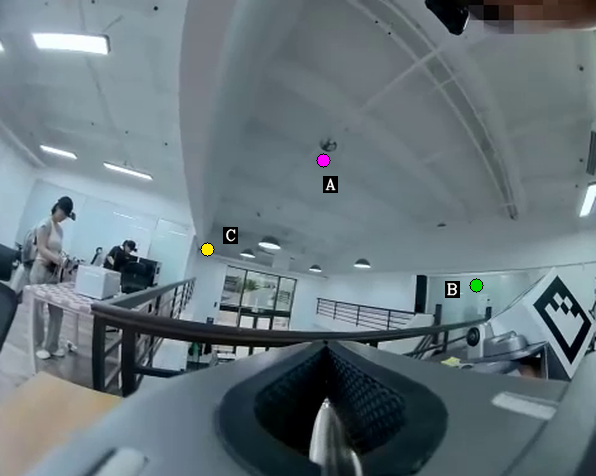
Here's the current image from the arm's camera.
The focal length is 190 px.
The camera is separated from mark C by 697 cm.
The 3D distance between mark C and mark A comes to 557 cm.
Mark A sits 340 cm from the camera.
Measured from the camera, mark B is 426 cm away.
